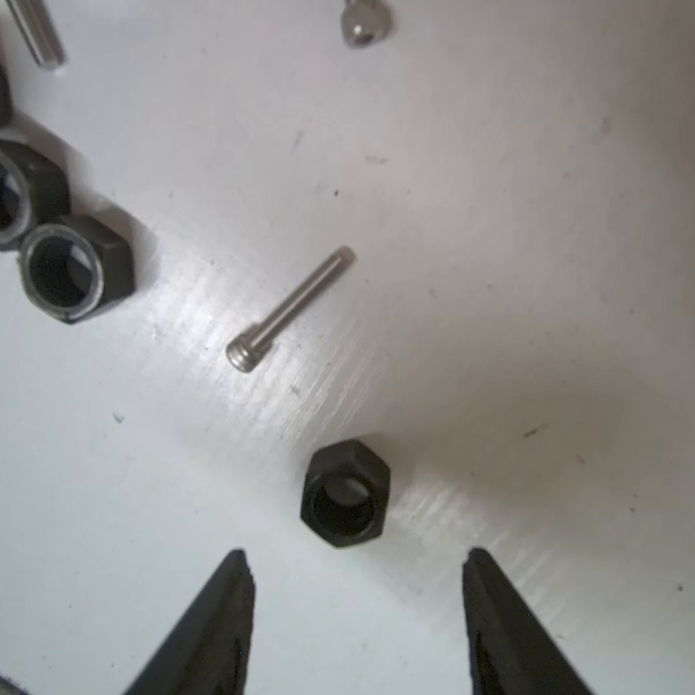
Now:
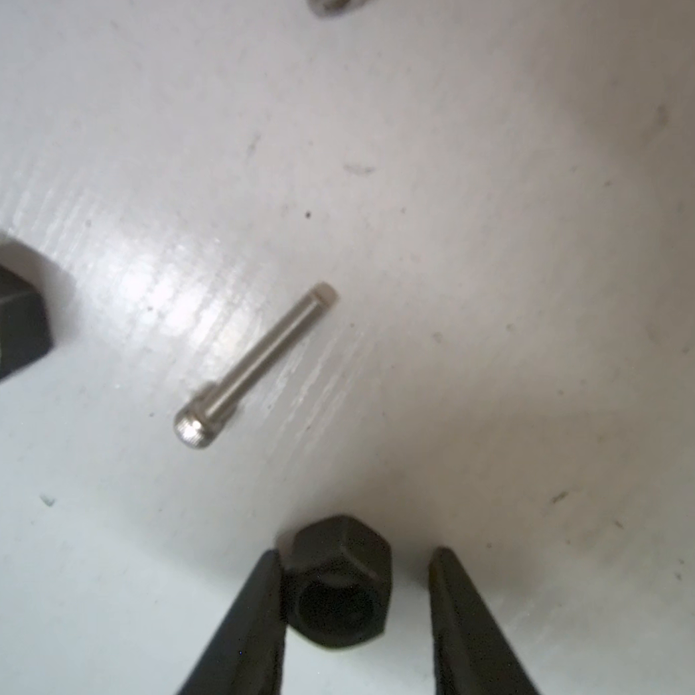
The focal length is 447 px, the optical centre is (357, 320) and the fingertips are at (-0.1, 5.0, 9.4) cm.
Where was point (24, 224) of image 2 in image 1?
[124, 194]
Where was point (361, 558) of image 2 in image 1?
[365, 468]
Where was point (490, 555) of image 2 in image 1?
[474, 483]
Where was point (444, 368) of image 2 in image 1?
[437, 318]
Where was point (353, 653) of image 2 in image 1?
[356, 551]
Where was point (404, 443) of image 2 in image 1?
[404, 380]
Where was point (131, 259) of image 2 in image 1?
[201, 224]
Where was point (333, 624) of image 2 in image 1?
[339, 527]
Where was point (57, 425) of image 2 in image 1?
[134, 353]
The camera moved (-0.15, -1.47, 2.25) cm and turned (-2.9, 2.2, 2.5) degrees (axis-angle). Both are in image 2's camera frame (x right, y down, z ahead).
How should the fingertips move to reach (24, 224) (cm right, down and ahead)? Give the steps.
In image 1: (124, 194)
Lens distortion: small
Without the rotation = (124, 194) rotated by (2.9, -2.2, -2.5) degrees = (92, 177)
Parallax in x = 92 - 24 = 68 px
Pixels from centre = 92 - 357 = -265 px
Depth = (focal length · move right - pixels from centre · move ahead) / parallax = (447 · (-0.15) - (-265) · 2.25) / 68 = (-67.05 - (-596.25)) / 68 = 529.2 / 68 = 7.8 cm
Right of the camera = (x - centre x) · depth / focal length = (24 - 357) · 7.8 / 447 = -5.8 cm
Down from the camera = (y - centre y) · depth / focal length = (224 - 320) · 7.8 / 447 = -1.7 cm
Offset = (right, down, depth) - fingertips = (-5.8, -1.7, 7.8) - (-0.1, 5.0, 9.4) = (-5.7, -6.7, -1.6) cm
Between the fingers? no
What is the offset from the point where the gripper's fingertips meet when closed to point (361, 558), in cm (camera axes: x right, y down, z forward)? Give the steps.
In image 1: (365, 468)
Lens distortion: small
Without the rotation = (365, 468) rotated by (2.9, -2.2, -2.5) degrees = (354, 443)
Parallax in y = 443 - 558 = -115 px
Pixels from centre = 443 - 320 = 123 px
Depth = (focal length · move down - pixels from centre · move ahead) / parallax = (447 · (-1.47) - 123 · 2.25) / (-115) = (-657.09 - 276.75) / (-115) = -933.84 / (-115) = 8.1 cm
Right of the camera ≈ 0.1 cm
Down from the camera ≈ 4.0 cm
Offset = (right, down, depth) - fingertips = (0.1, 4.0, 8.1) - (-0.1, 5.0, 9.4) = (0.2, -1.0, -1.3) cm
Between the fingers? maybe
